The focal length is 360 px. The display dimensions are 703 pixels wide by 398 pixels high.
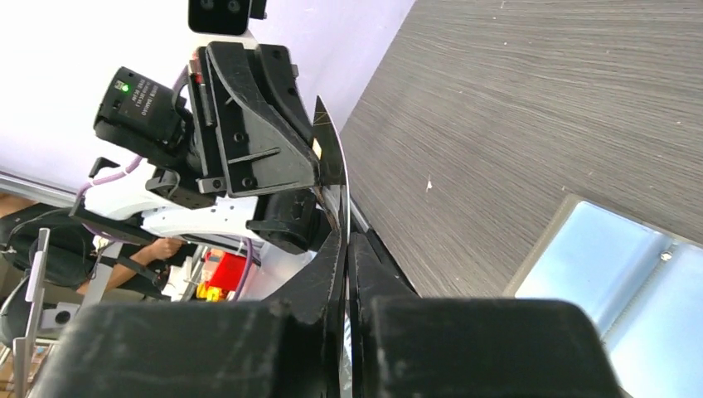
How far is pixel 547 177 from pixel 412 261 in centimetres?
17.5

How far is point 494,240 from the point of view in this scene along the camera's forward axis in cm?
34.2

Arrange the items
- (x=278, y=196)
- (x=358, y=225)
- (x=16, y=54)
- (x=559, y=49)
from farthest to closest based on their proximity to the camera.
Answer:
1. (x=16, y=54)
2. (x=358, y=225)
3. (x=278, y=196)
4. (x=559, y=49)

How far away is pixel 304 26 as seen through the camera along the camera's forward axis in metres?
0.669

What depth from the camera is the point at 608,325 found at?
237mm

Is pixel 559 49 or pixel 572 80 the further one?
pixel 559 49

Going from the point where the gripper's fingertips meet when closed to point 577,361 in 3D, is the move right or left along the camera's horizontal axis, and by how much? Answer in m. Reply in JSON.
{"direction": "right", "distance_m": 0.022}

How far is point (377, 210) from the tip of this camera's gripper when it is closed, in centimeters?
37.5

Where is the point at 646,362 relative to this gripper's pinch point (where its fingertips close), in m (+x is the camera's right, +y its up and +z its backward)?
(0.180, -0.081, -0.065)

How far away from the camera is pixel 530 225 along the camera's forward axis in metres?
0.315

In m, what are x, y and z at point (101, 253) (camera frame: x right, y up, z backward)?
(-0.506, -0.106, -0.713)

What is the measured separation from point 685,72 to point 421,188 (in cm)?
26.3

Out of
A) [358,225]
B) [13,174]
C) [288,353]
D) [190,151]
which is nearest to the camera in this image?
[288,353]

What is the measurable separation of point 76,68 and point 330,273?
74.6 centimetres

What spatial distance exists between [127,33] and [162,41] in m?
0.054

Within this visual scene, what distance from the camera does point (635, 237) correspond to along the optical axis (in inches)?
9.61

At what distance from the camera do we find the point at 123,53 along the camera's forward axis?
0.620 metres

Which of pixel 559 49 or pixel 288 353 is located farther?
pixel 559 49

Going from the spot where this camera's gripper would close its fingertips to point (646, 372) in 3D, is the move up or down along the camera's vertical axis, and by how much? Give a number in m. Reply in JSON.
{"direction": "down", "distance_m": 0.086}

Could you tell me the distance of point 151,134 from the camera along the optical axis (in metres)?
0.283

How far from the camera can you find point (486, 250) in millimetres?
345

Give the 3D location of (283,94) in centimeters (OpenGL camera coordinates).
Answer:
(-4.5, 6.9, -23.1)

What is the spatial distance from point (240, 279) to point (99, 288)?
0.280 meters

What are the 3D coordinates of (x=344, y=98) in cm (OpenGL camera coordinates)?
(-1.9, 21.6, -75.7)

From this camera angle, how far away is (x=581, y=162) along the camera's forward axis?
0.977 ft

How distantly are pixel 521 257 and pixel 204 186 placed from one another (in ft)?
0.869
